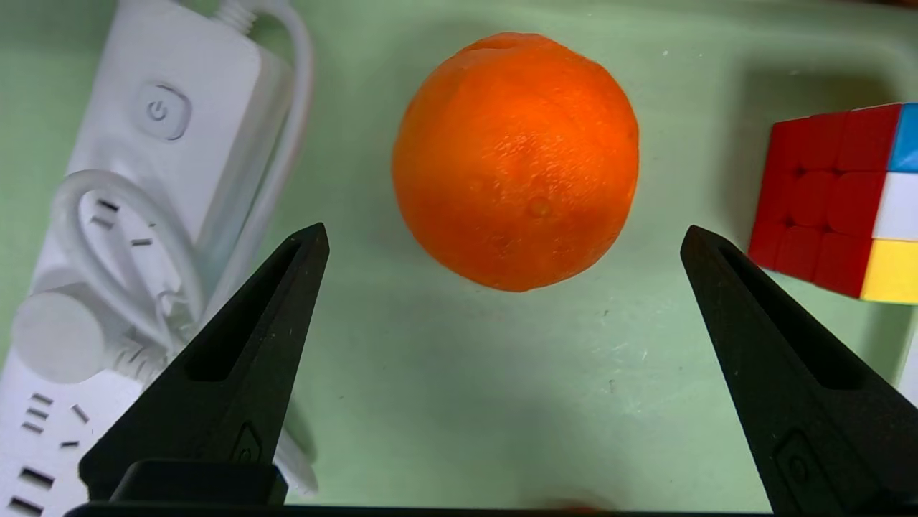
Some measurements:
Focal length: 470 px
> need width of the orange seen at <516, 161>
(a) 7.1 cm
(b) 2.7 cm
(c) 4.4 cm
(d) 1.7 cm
(a) 7.1 cm
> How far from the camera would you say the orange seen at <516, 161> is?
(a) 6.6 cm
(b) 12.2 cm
(b) 12.2 cm
